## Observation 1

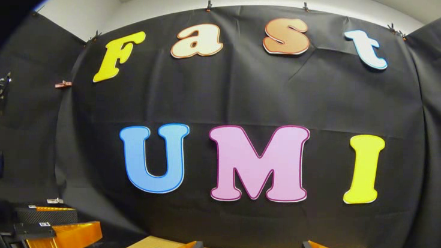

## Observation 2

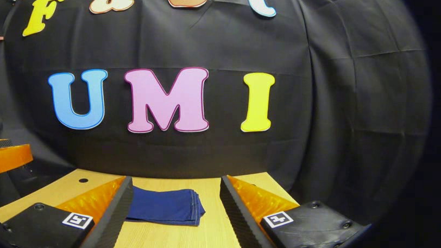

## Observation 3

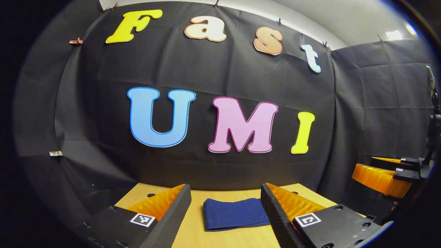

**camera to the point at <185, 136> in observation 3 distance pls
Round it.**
0.69 metres

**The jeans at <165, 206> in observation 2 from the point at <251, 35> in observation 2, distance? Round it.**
0.93 metres

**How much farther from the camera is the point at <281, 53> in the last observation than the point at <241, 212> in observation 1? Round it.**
0.16 metres

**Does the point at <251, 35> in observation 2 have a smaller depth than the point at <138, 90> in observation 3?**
Nope

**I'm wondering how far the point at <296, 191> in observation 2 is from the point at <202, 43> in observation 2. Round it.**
1.11 metres

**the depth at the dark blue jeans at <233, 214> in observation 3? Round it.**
0.54 metres

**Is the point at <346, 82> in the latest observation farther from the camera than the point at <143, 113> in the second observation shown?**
Yep

